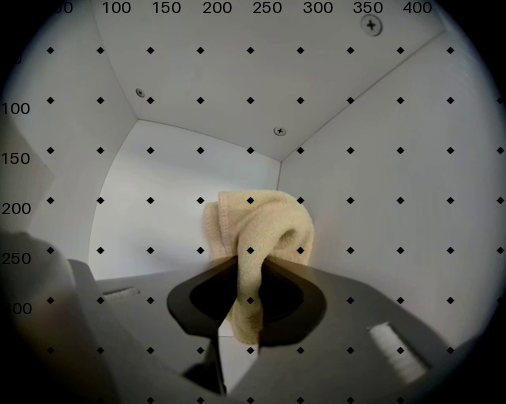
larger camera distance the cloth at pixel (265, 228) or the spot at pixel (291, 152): The spot at pixel (291, 152).
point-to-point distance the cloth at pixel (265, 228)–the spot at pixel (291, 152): 12 centimetres.
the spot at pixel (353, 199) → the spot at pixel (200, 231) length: 16 centimetres.
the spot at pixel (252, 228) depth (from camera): 10 centimetres.
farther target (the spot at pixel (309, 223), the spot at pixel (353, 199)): The spot at pixel (309, 223).
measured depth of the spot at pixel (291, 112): 10 centimetres.
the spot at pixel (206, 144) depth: 16 centimetres.
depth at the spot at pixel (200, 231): 14 centimetres.
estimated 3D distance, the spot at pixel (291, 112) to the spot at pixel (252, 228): 12 centimetres.
